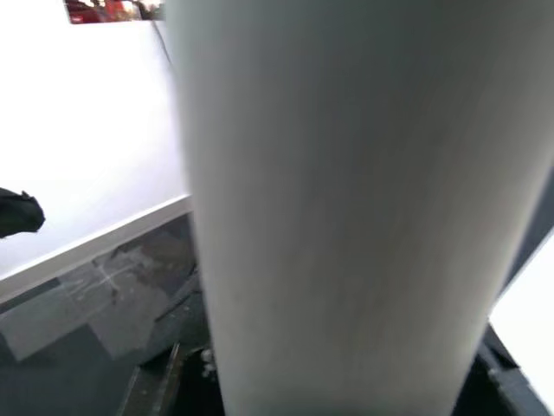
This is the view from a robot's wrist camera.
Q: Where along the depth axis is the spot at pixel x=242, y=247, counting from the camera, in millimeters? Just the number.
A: 51
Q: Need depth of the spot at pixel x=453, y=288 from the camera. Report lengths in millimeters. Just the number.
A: 49
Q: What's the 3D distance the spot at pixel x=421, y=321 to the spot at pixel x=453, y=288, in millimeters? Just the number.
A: 7
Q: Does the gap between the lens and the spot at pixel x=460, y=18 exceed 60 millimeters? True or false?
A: False.
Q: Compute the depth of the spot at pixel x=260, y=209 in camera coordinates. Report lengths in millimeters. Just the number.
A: 46
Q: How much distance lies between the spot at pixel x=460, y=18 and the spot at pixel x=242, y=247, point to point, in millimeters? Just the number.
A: 38
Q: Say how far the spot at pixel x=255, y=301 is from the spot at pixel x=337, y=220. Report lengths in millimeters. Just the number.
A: 19
